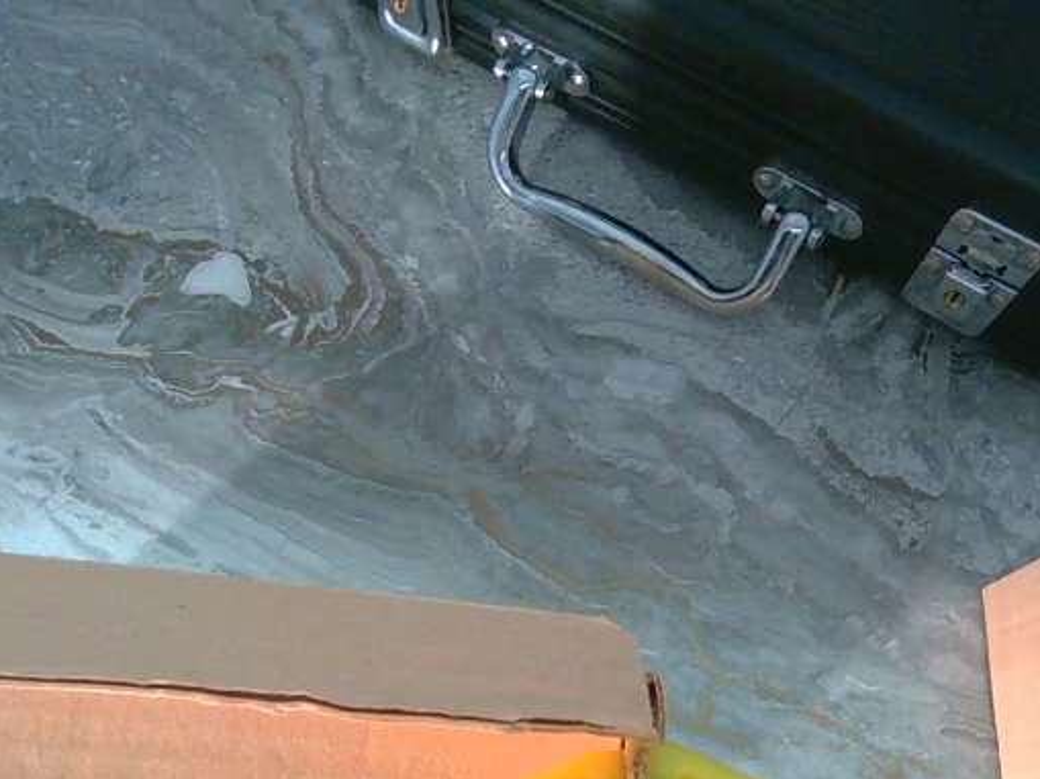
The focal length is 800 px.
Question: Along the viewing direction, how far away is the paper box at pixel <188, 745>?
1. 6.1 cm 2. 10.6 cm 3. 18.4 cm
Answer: 2

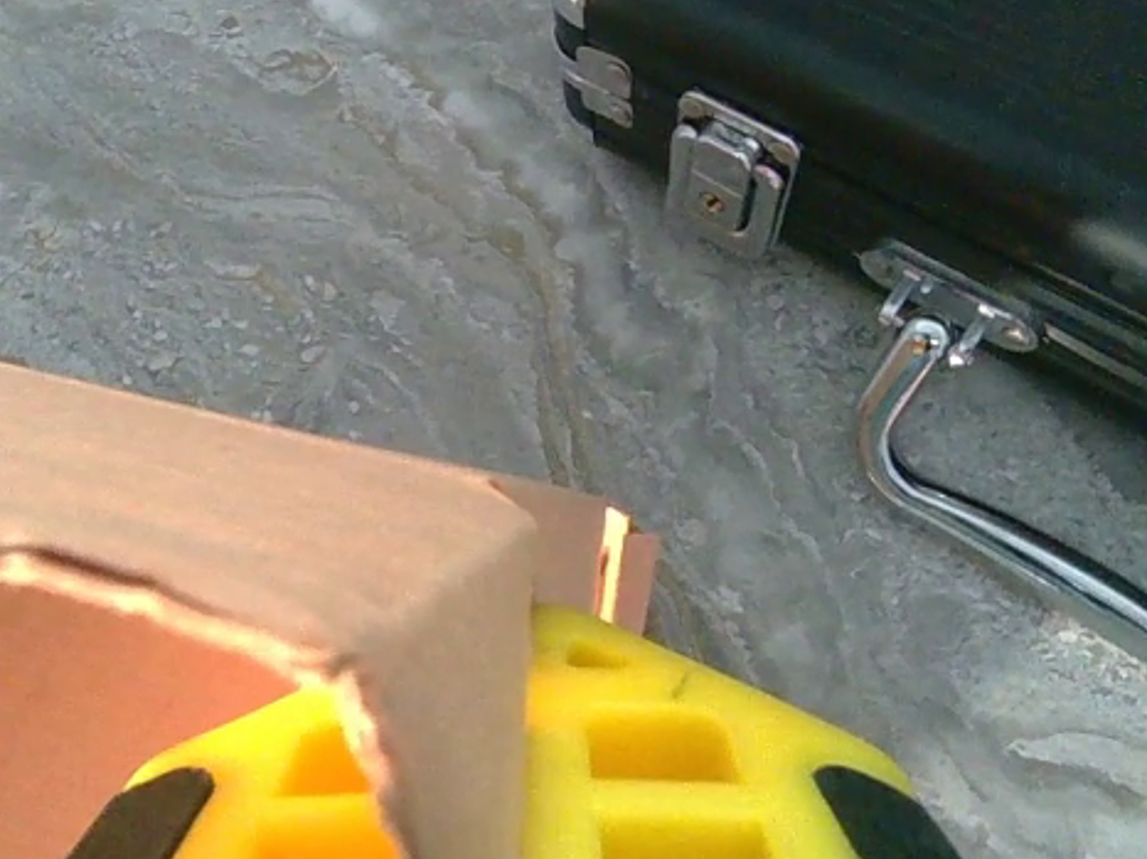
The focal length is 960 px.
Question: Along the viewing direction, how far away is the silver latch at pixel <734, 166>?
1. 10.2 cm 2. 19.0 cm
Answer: 2

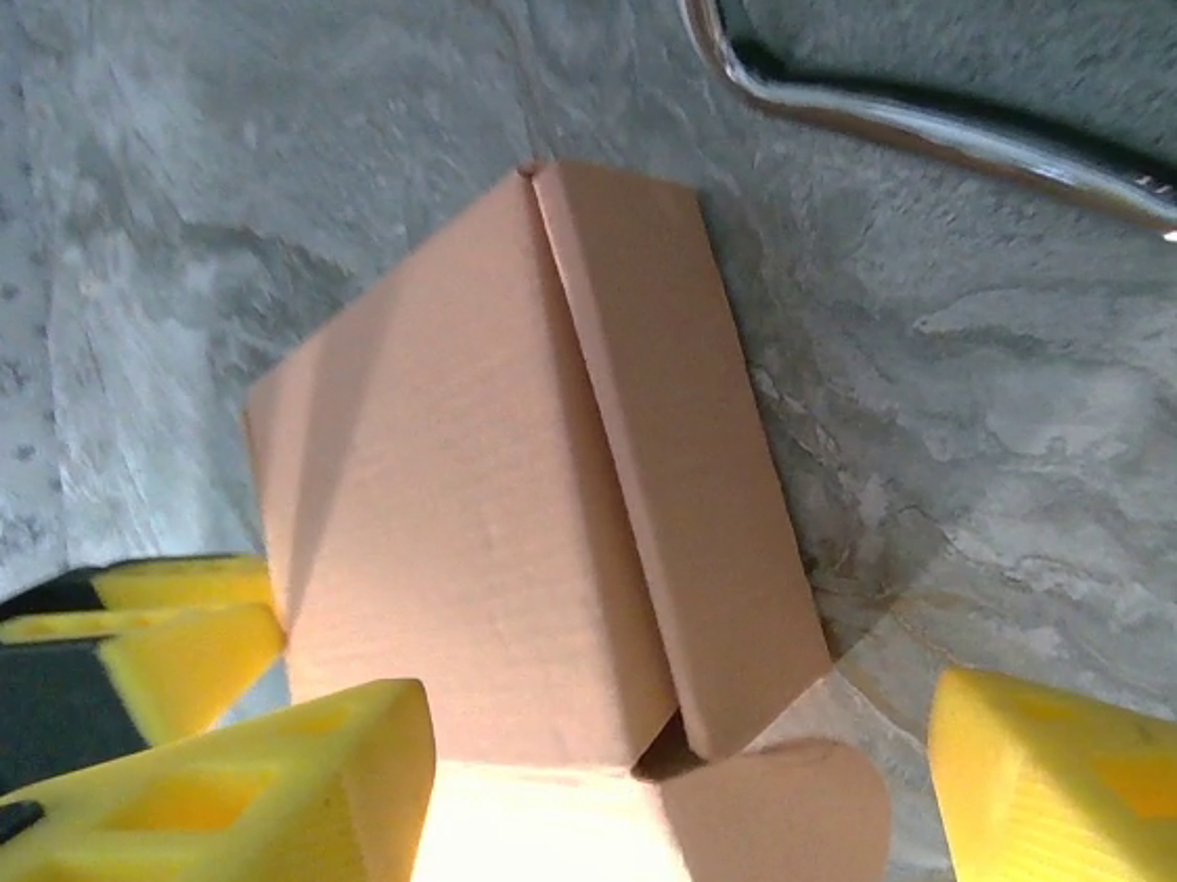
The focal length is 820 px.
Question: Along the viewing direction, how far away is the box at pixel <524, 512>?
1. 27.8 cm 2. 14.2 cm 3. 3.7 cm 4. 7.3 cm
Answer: 2

